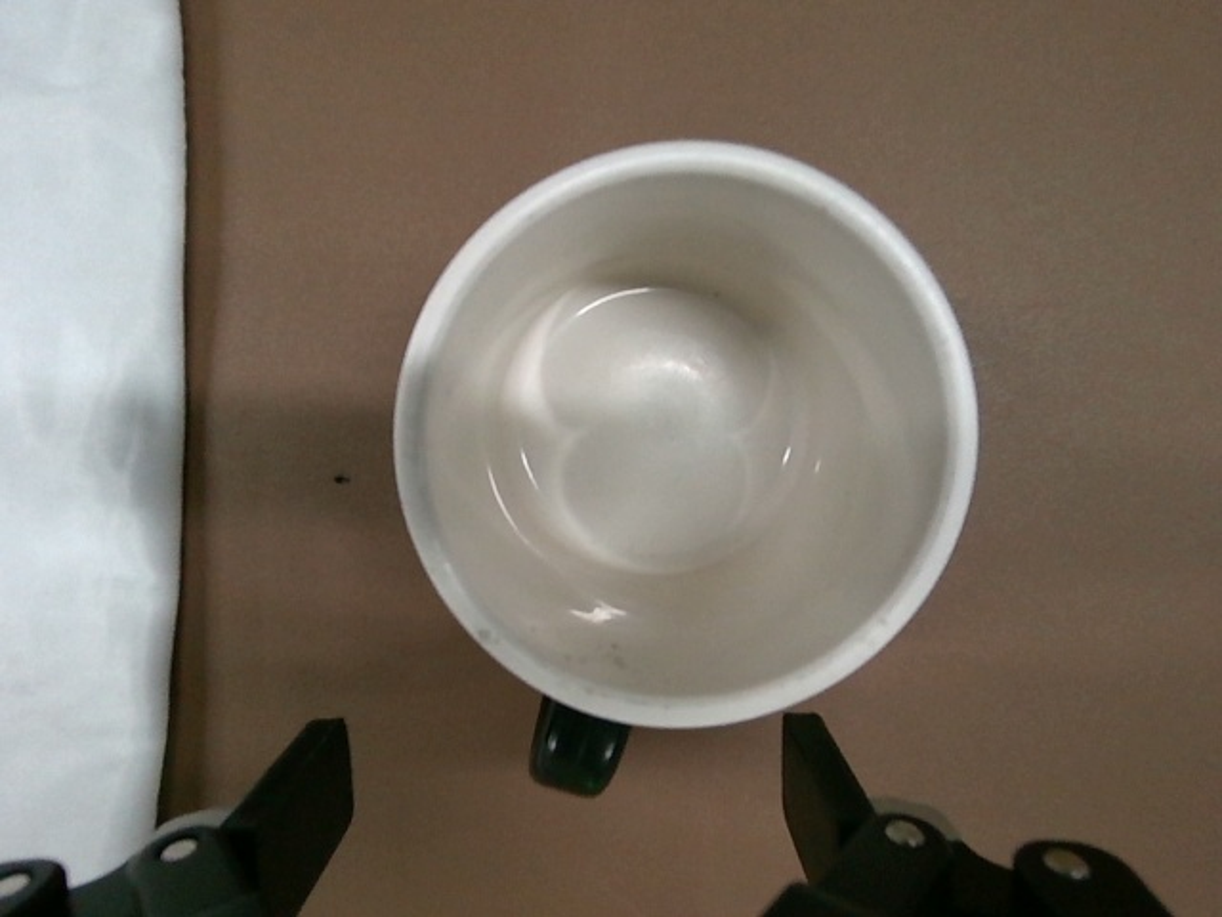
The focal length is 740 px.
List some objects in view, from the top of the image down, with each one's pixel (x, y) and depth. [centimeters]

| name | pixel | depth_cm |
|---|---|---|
| white cloth | [92, 127] | 19.1 |
| white mug | [686, 432] | 20.3 |

